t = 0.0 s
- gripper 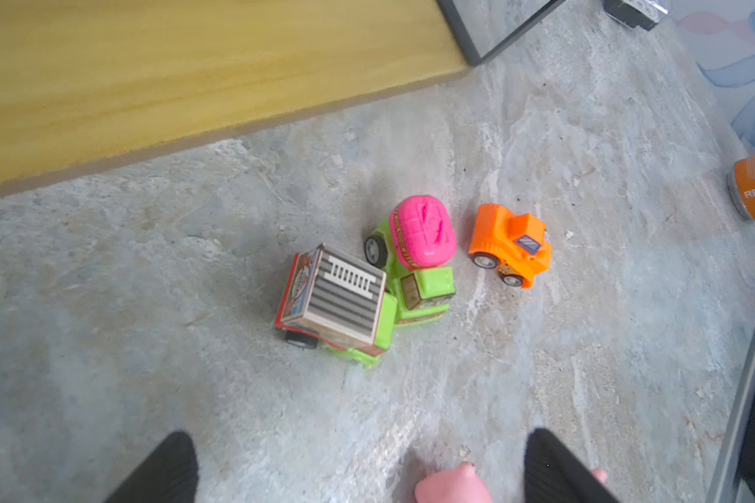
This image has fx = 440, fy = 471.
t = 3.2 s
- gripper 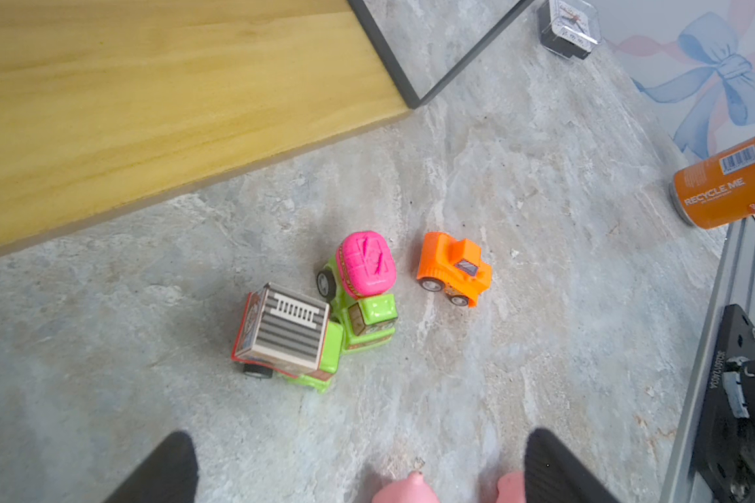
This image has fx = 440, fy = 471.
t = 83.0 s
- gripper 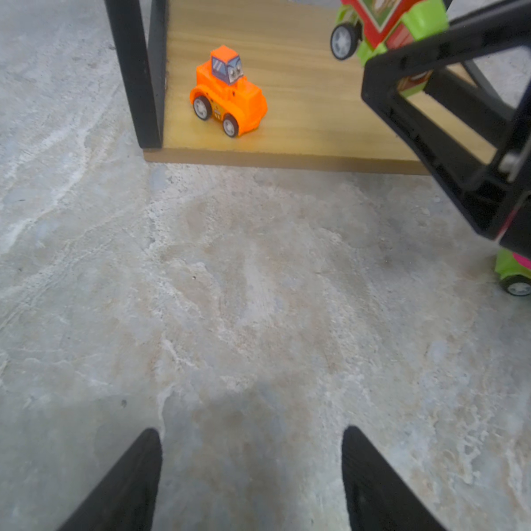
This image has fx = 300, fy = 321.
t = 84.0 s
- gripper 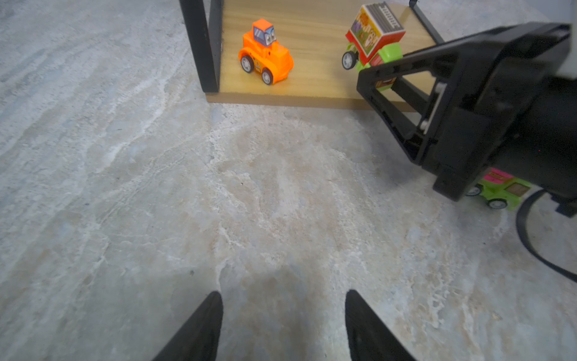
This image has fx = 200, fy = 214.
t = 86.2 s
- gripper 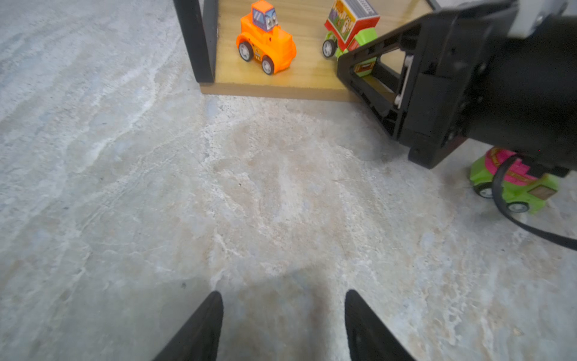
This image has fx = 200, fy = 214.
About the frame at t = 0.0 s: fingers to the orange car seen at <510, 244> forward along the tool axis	13.0 cm
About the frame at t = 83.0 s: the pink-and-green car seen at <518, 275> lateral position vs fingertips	right 15.2 cm
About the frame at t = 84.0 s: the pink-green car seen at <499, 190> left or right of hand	right
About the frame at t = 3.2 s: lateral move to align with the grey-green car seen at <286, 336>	left 2.8 cm
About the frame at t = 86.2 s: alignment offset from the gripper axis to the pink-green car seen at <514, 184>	right 16.0 cm; up 2.6 cm
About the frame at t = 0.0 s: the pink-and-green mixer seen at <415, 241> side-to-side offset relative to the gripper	right 2.5 cm
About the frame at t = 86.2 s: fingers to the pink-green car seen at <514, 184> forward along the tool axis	6.1 cm
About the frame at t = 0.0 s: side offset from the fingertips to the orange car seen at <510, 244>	right 7.9 cm
